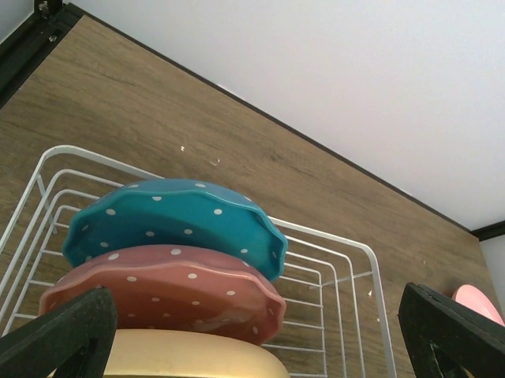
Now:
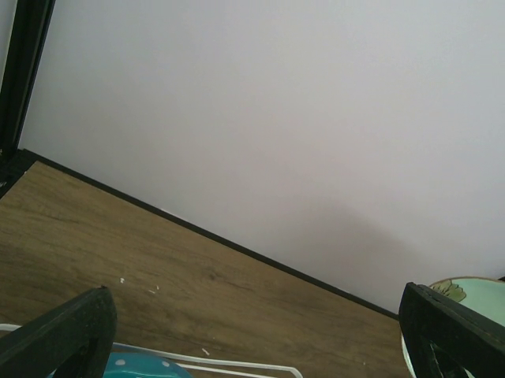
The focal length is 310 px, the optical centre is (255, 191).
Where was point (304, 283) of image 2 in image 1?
[367, 178]
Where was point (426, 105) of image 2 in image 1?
out of view
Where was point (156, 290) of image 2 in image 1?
[217, 163]
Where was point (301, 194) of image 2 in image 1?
[381, 68]
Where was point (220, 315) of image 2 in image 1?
[282, 195]
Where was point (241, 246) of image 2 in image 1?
[301, 133]
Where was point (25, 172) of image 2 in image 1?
[74, 26]
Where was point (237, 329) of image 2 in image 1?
[299, 211]
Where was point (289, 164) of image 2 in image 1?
[374, 24]
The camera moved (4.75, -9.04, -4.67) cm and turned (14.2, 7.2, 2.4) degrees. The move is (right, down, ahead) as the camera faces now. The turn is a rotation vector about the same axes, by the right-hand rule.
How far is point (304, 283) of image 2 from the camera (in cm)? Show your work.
Same point in image 1: (367, 178)
Lens distortion: small
With the camera's turn undone = (367, 178) rotated by (-14.2, -7.2, -2.4) degrees = (327, 251)
Disparity in y = 251 - 283 = -32 px
Pixels from centre = 251 - 191 = 60 px
Depth = (focal length × move down - pixels from centre × move ahead) / disparity = (310 × (-9.04) - 60 × (-4.67)) / (-32) = (-2802.4 - (-280.2)) / (-32) = -2522.2 / (-32) = 78.8 cm
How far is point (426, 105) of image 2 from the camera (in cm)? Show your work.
Same point in image 1: out of view, so can't triangulate
Depth by eye ≈ 52.9 cm
